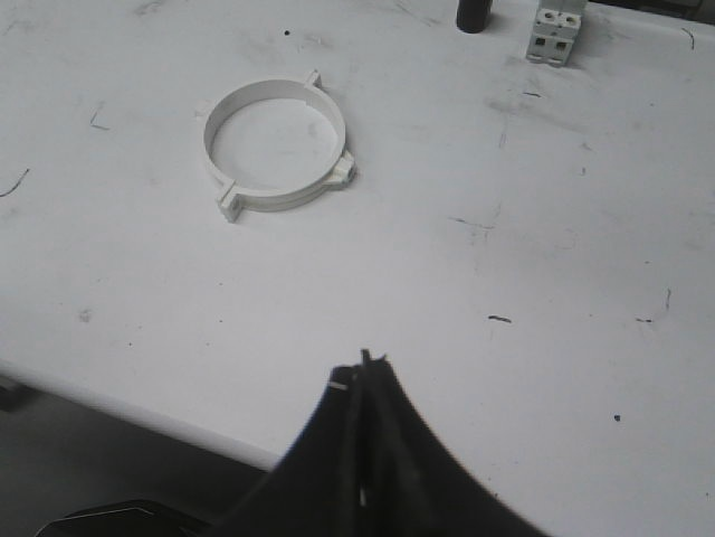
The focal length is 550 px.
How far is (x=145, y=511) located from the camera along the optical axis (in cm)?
96.2

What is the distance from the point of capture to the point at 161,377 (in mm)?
368

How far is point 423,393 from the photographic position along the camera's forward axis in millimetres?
358

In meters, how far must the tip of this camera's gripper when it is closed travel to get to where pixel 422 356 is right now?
0.260

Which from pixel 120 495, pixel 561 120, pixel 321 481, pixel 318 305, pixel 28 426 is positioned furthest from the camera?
pixel 28 426

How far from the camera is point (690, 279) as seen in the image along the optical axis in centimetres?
39.2

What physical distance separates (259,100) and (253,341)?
22.3 cm

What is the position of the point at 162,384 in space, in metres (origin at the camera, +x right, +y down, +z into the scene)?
(-0.126, 0.085, 0.365)

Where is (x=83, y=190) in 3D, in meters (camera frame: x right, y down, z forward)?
(-0.216, -0.052, 0.442)

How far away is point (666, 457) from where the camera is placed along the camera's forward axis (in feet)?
1.102

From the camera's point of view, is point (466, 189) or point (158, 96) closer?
point (466, 189)

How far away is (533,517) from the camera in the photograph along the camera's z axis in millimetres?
322

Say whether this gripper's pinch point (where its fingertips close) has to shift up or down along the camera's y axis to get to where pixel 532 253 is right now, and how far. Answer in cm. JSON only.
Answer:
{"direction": "up", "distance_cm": 3.3}

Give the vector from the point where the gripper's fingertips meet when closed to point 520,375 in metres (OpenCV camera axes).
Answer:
(0.106, 0.046, 0.246)

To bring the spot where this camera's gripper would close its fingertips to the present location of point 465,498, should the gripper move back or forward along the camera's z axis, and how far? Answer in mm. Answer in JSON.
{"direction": "back", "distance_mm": 49}

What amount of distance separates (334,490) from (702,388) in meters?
0.367

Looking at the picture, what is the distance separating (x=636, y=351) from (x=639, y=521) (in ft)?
0.342

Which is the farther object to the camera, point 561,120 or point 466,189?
point 561,120

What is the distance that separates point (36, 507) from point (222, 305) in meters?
0.929

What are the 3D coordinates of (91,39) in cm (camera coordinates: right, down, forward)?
(-24.9, -20.4, 52.6)

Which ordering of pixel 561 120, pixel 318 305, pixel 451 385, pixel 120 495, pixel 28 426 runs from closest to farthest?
pixel 451 385, pixel 318 305, pixel 561 120, pixel 120 495, pixel 28 426

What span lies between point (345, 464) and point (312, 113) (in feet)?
1.414

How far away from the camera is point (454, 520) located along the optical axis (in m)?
0.063

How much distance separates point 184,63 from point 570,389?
42.3 cm

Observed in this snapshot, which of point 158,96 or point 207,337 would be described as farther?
point 158,96

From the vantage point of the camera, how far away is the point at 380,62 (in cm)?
50.4

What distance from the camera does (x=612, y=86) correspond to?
18.93 inches
